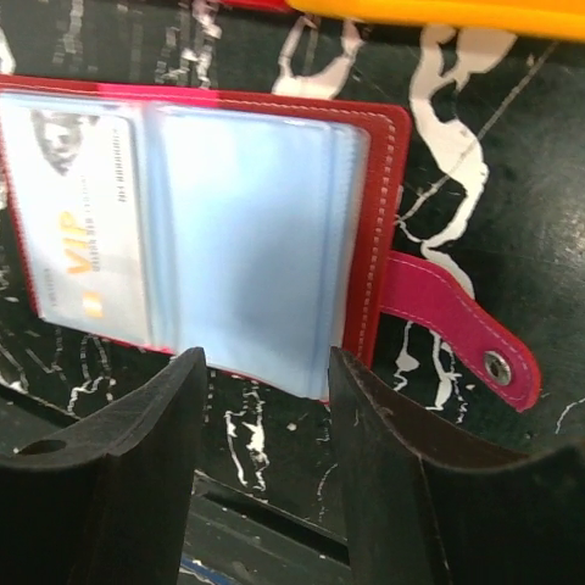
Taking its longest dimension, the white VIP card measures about 9.3 centimeters.
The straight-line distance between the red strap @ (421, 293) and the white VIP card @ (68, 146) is 12.9 centimeters.
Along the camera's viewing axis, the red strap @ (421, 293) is 14.5 centimeters out.
